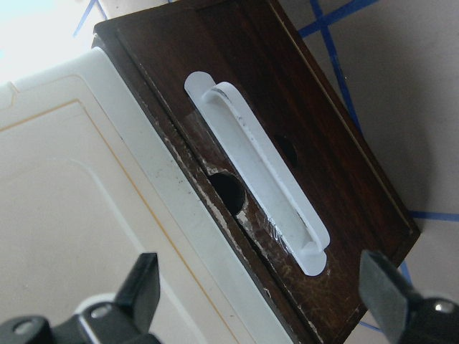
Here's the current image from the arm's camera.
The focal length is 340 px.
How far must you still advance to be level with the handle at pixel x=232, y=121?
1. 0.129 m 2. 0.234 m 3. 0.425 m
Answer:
1
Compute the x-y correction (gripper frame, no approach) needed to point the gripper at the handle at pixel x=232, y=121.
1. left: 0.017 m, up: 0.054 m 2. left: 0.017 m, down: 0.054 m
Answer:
1
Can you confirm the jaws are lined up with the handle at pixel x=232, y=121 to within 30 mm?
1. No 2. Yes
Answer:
1
